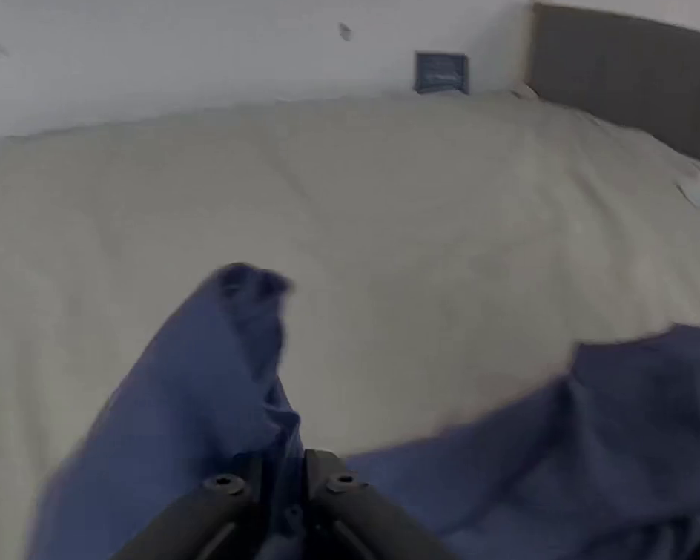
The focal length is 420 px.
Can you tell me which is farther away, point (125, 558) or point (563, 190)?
Seen from the camera, of point (125, 558) and point (563, 190) the further one is point (563, 190).
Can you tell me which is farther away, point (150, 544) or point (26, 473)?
Seen from the camera, of point (150, 544) and point (26, 473) the further one is point (26, 473).
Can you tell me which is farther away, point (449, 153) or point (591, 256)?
Seen from the camera, of point (449, 153) and point (591, 256) the further one is point (449, 153).
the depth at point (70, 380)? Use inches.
The estimated depth of point (70, 380) from the camera is 9.5 in.
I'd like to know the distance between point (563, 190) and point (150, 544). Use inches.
distance from point (563, 190) to point (150, 544) is roughly 24.1 in
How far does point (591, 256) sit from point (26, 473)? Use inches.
A string stretched from point (26, 473) to point (591, 256) would measure 20.8 in.
